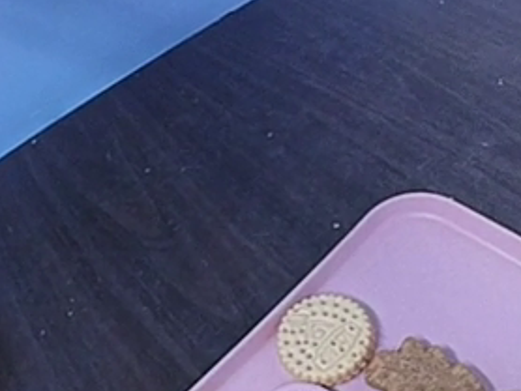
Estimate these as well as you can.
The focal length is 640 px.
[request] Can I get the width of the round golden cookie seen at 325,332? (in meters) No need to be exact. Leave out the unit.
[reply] 0.05
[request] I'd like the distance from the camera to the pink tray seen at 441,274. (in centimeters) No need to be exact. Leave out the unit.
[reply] 31
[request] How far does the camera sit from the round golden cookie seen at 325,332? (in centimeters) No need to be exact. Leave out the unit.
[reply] 30
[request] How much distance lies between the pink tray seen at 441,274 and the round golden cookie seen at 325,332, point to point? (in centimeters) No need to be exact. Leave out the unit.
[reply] 7
